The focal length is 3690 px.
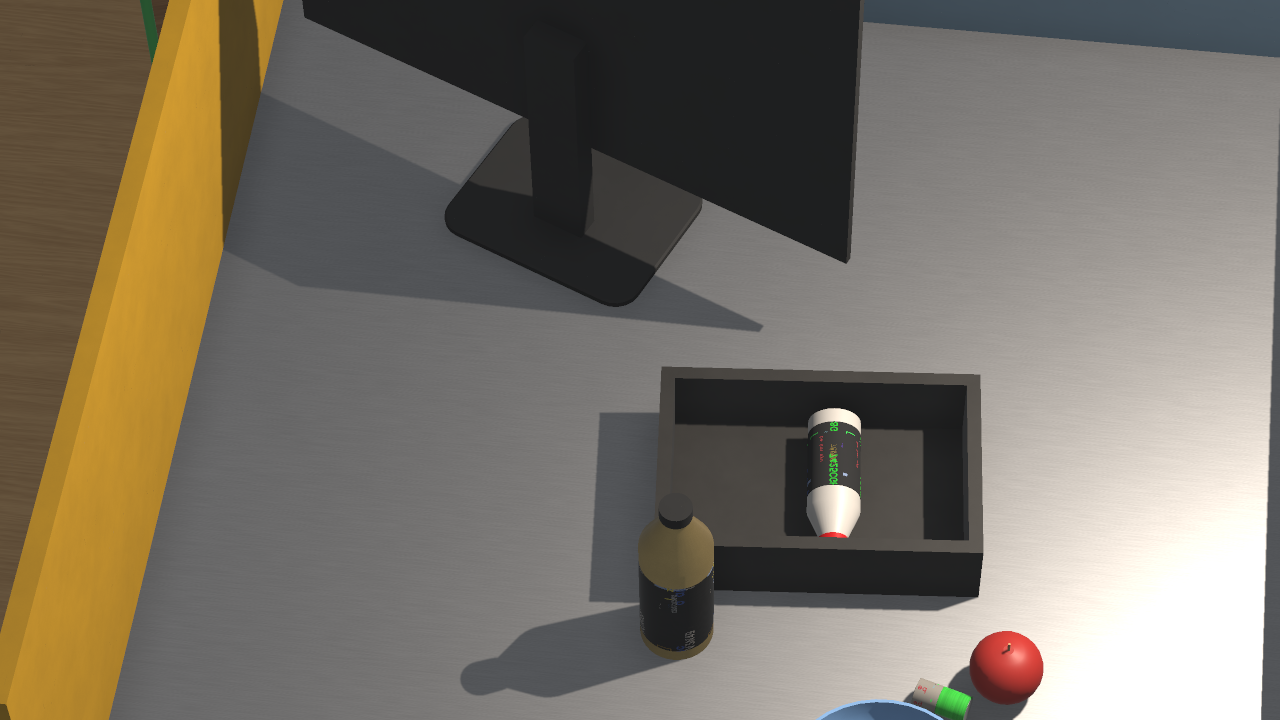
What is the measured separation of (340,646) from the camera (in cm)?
338.6

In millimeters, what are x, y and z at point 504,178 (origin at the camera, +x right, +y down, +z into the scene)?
(-136, -182, 3695)

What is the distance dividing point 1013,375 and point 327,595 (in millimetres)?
695

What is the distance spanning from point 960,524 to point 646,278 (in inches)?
16.18

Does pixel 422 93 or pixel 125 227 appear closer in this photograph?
pixel 125 227

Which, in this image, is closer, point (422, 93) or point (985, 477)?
point (985, 477)

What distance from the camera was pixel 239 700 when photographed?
3354 millimetres

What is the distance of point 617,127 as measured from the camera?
3522 millimetres

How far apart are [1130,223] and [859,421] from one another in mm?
386

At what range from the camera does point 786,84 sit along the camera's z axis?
3.328m

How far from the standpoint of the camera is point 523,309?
3.610 metres

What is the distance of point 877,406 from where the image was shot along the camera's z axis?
3491 millimetres

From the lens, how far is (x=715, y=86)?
3.388 metres

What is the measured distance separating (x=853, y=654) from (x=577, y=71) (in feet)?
1.972

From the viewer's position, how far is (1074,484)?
3481mm

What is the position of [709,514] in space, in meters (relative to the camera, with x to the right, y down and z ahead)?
(0.065, 0.145, 3.463)

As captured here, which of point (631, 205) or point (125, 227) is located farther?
point (631, 205)
